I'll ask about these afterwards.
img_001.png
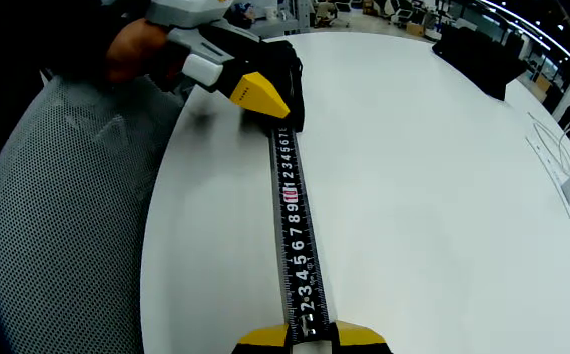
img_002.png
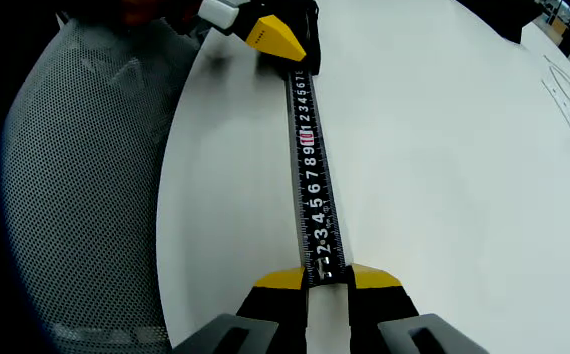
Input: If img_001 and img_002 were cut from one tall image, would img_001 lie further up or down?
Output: up
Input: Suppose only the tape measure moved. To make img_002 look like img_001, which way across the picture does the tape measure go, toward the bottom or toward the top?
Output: toward the bottom
